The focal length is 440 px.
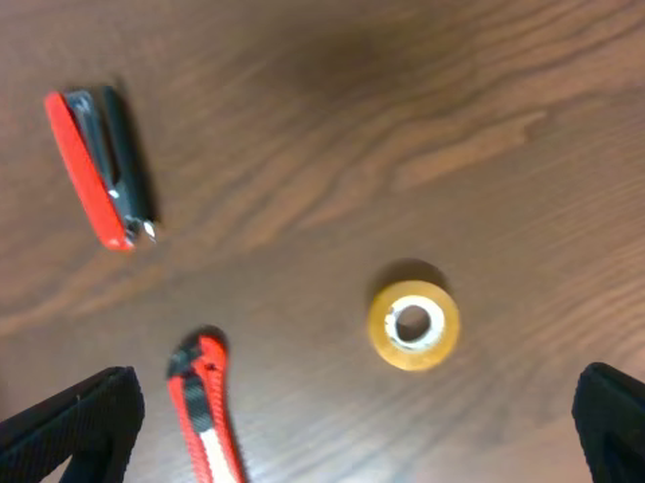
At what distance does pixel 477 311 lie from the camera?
0.284 m

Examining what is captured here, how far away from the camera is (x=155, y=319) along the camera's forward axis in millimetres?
283

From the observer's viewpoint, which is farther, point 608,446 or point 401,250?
point 401,250

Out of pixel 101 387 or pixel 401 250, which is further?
pixel 401 250

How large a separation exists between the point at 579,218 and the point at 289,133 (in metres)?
0.206

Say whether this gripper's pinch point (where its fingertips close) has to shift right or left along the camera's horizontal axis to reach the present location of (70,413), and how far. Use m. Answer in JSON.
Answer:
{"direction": "left", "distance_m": 0.047}

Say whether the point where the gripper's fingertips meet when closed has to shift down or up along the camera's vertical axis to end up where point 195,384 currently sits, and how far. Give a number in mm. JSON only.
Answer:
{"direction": "down", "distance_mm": 52}

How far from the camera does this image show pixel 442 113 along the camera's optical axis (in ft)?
0.964

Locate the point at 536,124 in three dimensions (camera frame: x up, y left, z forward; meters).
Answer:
(0.082, -0.149, 0.293)

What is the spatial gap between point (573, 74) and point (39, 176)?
0.368m

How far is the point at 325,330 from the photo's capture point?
0.283 m

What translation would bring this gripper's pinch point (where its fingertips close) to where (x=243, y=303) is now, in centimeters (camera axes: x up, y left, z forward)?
(-0.6, 5.5, 18.9)

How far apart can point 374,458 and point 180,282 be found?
6.59 inches

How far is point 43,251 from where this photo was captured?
0.287 m

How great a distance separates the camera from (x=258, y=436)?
278mm

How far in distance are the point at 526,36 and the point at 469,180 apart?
0.113m

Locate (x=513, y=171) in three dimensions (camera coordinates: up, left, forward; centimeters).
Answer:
(4.8, -13.2, 29.1)

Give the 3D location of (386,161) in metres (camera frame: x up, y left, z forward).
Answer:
(0.054, -0.043, 0.291)

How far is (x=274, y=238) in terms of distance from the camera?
287mm

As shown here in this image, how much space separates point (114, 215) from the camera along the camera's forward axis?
0.877ft

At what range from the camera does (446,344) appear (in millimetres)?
265

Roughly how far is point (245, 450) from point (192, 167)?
0.605 ft

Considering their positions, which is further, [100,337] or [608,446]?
[100,337]

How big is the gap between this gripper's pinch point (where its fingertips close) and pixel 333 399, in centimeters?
19.6

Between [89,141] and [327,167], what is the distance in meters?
0.147
